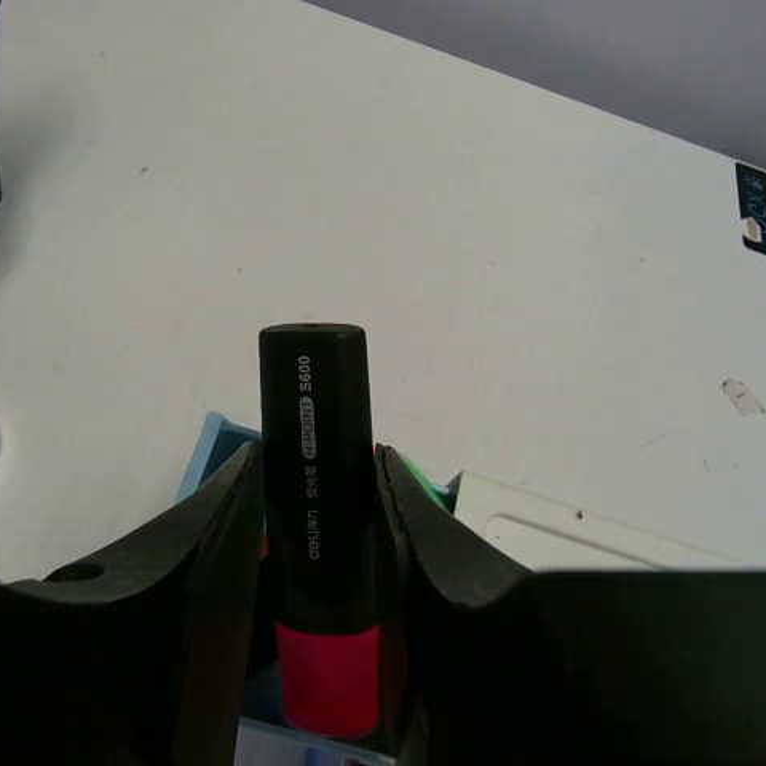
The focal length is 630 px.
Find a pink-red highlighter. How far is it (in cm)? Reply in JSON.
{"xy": [316, 394], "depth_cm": 13.1}
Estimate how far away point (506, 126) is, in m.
0.519
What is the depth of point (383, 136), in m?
0.483
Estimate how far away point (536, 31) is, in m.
0.564
